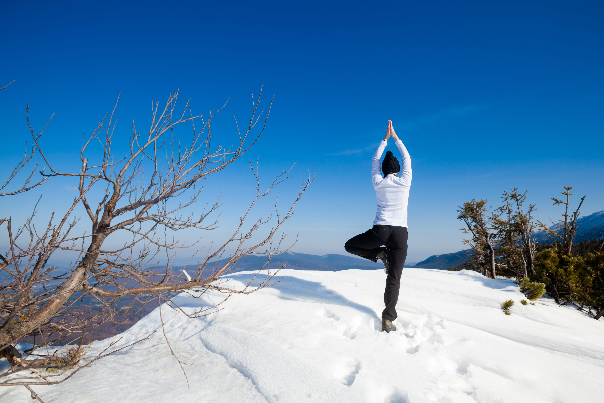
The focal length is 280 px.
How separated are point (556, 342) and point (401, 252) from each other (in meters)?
2.06

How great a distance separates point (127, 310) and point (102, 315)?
0.88ft

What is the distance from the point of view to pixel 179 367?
2.81m

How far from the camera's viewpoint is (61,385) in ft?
8.50

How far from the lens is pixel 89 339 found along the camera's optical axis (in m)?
3.55

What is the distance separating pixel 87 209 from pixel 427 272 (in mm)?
6252

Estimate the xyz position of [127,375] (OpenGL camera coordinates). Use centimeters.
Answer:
(-170, -169, -270)

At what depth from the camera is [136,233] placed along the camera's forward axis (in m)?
2.76

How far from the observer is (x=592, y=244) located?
2278 cm

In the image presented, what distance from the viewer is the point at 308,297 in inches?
171

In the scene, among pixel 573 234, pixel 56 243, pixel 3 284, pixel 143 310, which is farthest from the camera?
pixel 573 234

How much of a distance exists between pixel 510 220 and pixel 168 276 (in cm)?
1015

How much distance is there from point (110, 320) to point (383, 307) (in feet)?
11.5

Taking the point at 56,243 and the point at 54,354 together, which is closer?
the point at 56,243

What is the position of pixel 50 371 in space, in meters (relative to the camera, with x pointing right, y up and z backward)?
(-2.62, -1.76, -2.88)

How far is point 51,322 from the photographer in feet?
10.3

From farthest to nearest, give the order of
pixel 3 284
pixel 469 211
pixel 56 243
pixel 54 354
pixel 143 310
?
pixel 469 211 → pixel 143 310 → pixel 54 354 → pixel 3 284 → pixel 56 243

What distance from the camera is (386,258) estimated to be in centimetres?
384

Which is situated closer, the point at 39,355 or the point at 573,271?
the point at 39,355

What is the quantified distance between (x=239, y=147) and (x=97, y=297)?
206cm

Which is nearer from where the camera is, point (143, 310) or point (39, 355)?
point (39, 355)

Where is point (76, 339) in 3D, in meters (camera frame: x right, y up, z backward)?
(-2.53, -1.54, -3.10)

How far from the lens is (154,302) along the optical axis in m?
3.95
